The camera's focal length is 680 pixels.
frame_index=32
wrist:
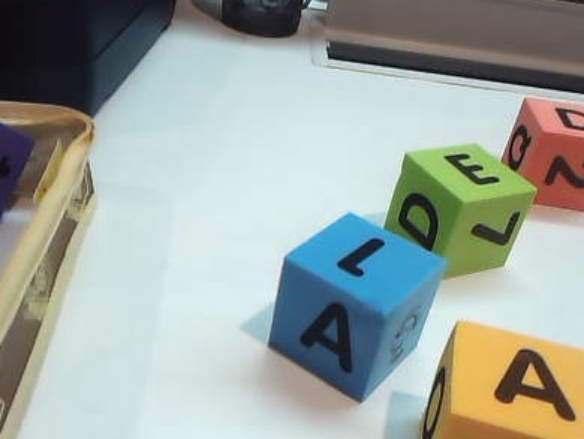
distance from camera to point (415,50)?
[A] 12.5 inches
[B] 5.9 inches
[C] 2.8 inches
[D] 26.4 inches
[D]
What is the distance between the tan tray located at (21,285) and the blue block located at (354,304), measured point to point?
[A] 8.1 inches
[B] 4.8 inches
[B]
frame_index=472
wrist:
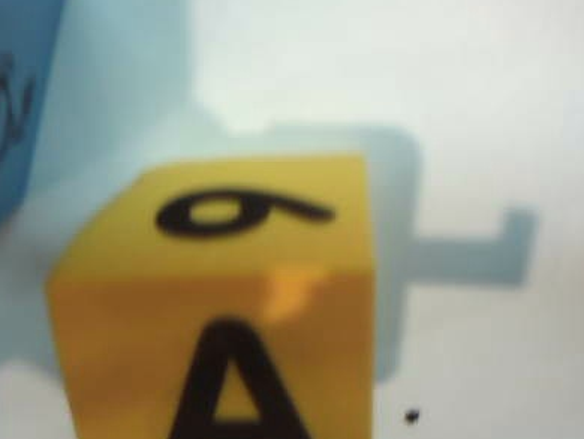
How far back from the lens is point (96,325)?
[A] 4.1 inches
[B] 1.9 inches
[A]
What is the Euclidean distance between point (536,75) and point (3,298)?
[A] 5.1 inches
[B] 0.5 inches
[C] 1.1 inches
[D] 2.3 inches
[A]
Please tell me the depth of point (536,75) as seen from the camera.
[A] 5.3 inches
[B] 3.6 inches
[A]
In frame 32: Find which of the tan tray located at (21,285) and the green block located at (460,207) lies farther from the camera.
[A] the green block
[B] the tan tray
[A]
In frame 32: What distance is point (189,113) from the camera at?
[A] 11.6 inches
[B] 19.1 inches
[B]
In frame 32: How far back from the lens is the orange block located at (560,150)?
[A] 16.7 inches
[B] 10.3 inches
[A]
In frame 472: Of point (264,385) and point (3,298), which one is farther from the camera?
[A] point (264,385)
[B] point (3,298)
[B]
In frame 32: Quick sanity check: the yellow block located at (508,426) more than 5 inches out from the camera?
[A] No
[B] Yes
[B]
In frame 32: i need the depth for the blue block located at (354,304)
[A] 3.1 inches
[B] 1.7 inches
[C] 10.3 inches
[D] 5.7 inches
[C]
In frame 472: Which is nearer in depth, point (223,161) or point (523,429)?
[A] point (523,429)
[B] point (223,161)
[B]
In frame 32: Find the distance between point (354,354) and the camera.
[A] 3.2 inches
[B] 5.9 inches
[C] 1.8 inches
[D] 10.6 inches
[D]
